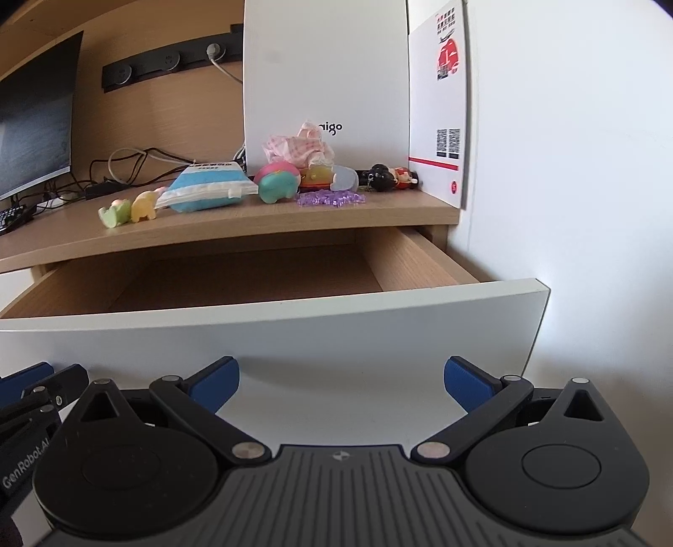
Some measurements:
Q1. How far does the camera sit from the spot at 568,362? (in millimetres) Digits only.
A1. 153

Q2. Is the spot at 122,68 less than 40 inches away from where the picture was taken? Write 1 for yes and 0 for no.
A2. 1

